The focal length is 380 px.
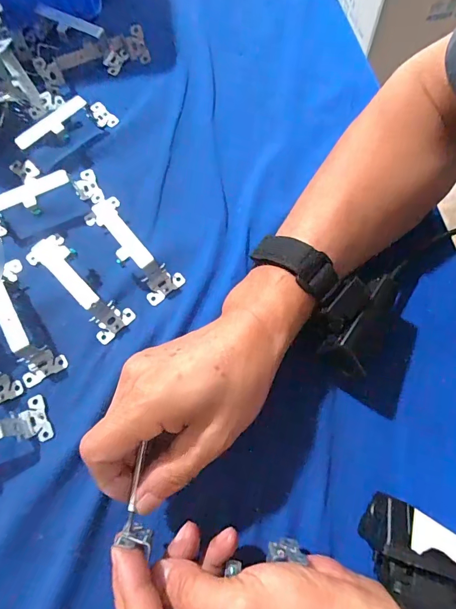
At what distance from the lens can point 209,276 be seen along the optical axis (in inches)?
12.21

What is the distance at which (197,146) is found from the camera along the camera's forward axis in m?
0.360

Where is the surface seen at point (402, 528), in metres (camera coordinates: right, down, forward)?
(0.098, 0.126, 0.214)

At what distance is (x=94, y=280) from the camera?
310 millimetres

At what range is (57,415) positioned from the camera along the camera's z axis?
28.1cm

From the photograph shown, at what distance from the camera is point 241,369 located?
0.219m

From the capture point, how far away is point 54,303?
30.8 cm

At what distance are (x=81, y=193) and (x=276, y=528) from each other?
12.12 inches

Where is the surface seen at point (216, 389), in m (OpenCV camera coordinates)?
(-0.006, 0.047, 0.209)

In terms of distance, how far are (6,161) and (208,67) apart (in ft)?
0.715

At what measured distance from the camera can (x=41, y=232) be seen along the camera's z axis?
323mm

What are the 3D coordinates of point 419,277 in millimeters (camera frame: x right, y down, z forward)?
(151, -21, 297)

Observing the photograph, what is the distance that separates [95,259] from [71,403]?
0.116 metres

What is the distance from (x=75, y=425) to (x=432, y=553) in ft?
0.781

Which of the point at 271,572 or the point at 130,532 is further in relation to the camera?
the point at 130,532

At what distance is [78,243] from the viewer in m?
0.322

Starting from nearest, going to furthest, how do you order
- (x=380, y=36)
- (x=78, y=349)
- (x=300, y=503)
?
(x=300, y=503), (x=78, y=349), (x=380, y=36)

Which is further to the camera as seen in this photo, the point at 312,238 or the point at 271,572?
the point at 312,238

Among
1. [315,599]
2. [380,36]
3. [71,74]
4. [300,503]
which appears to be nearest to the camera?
[315,599]

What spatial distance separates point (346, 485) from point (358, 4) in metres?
1.177

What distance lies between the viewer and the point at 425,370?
0.928 feet

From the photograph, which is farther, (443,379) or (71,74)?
(71,74)

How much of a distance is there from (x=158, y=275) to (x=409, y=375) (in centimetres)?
20.9
